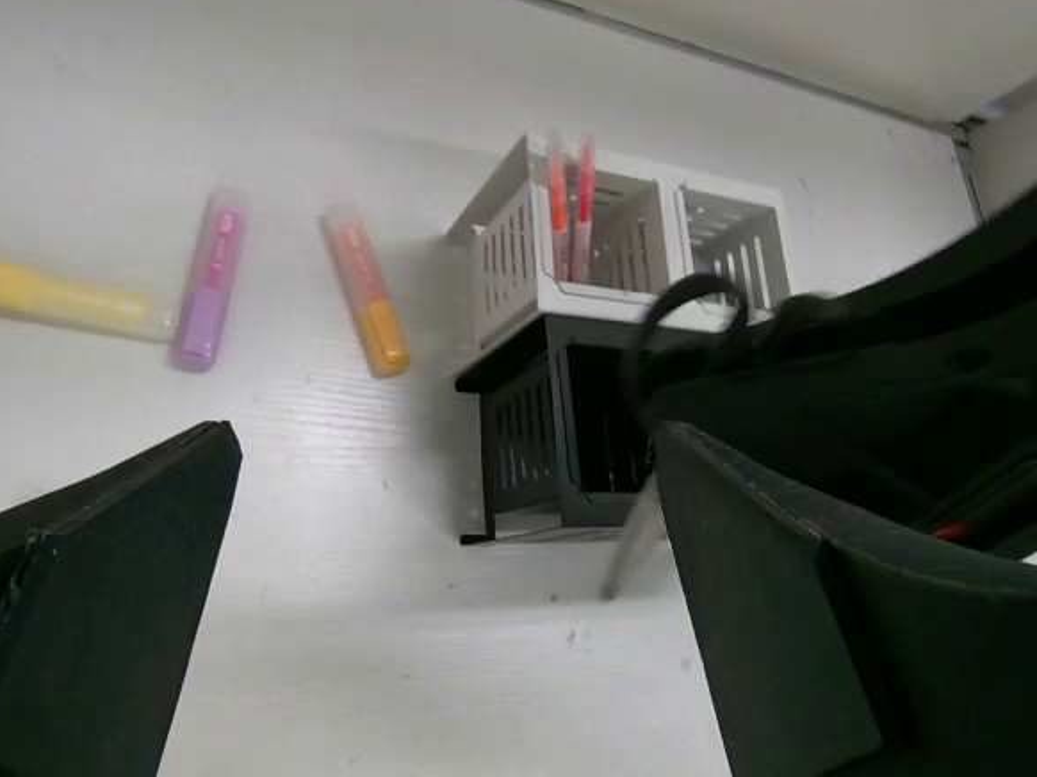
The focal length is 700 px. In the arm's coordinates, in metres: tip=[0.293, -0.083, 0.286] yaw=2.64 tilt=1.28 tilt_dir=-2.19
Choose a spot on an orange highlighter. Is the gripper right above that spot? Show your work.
Orange highlighter: at (357, 264)
Where the gripper would land: (278, 553)
Gap right in the picture ≈ 0.030 m
Gap up in the picture ≈ 0.180 m
Picture right, in the arm's axes = (cos(yaw), sin(yaw)) = (cos(2.64), sin(2.64)) = (-0.877, 0.481)
Picture up, in the arm's axes = (-sin(yaw), cos(yaw)) = (-0.481, -0.877)
Move = gap right × picture right + gap up × picture up = 0.030 × (-0.877, 0.481) + 0.180 × (-0.481, -0.877) = (-0.113, -0.143) m
Target = tip + move = (0.293, -0.083) + (-0.113, -0.143) = (0.180, -0.226) m
Length of the move = √((-0.113)² + (-0.143)²) = 0.182 m
Lined up (within 0.02 m)? 0.182 ≥ 0.02, so no
